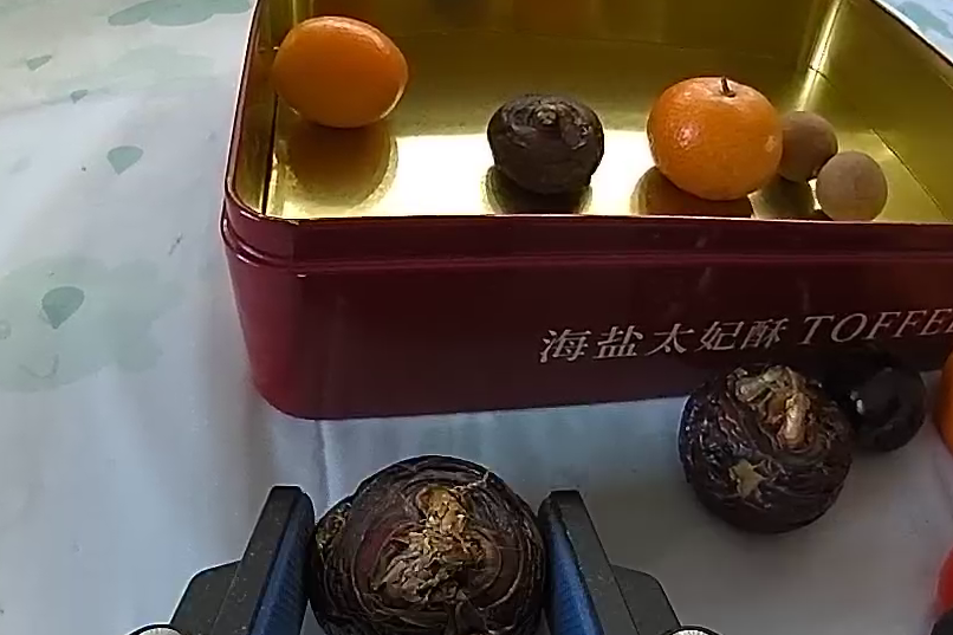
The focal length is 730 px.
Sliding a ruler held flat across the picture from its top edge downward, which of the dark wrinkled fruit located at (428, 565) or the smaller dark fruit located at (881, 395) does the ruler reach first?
the smaller dark fruit
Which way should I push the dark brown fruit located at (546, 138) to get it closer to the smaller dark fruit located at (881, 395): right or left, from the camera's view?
right
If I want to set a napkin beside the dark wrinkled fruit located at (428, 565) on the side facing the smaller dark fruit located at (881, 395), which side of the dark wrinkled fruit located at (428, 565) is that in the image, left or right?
right
